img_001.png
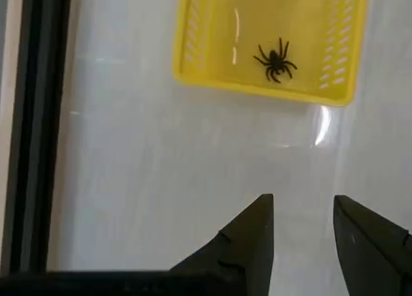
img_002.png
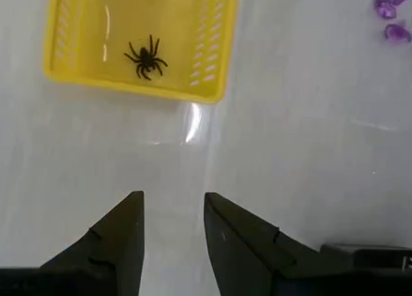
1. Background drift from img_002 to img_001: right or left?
right
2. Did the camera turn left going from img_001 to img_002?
no
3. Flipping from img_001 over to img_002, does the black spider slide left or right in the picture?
left
